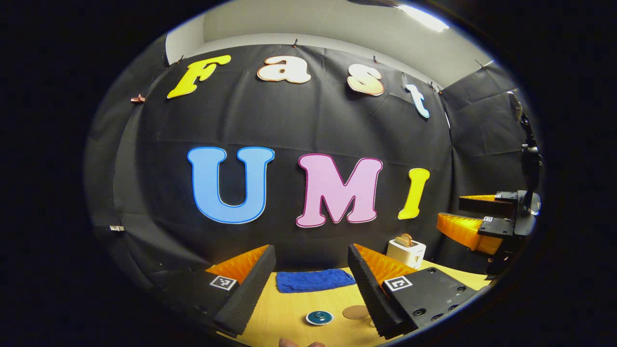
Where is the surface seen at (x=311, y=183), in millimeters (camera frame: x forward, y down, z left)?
(572, 29, 4)

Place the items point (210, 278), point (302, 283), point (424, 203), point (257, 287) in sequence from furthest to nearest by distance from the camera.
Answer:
point (424, 203) > point (302, 283) > point (257, 287) > point (210, 278)

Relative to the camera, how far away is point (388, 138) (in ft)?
2.082

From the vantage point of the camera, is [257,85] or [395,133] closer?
[257,85]

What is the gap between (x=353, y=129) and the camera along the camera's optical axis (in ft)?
1.983

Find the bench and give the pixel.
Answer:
(289,313)

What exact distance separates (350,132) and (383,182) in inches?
11.39

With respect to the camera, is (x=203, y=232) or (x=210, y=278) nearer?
(x=210, y=278)

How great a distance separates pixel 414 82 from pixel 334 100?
73.9 cm

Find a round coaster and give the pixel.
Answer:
(355, 312)

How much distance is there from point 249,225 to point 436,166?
998 millimetres

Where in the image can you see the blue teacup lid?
[319, 317]

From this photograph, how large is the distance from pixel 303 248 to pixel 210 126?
0.677m

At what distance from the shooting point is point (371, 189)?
63.1 centimetres

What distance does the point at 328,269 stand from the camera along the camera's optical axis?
2.105 feet

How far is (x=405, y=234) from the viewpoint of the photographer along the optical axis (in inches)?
25.51

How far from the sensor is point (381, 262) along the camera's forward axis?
0.096 metres

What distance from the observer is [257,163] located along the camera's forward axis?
510 millimetres

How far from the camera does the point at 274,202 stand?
0.543m

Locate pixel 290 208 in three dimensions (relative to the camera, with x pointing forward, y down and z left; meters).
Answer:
(0.560, 0.131, 0.080)
